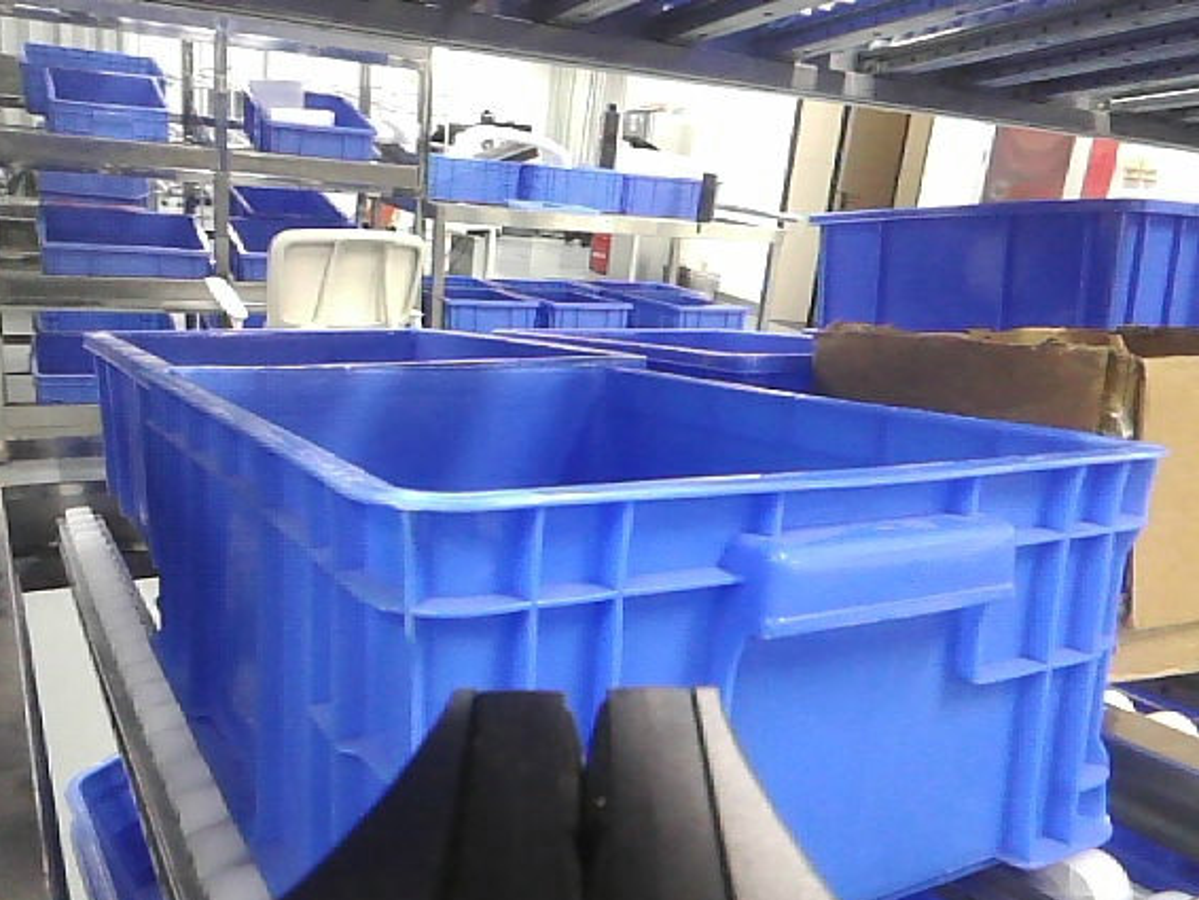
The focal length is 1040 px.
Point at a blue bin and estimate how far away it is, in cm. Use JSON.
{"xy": [611, 551], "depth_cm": 28.1}
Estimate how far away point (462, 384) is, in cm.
69.3
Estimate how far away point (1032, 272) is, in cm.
117.8
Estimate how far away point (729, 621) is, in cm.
30.6
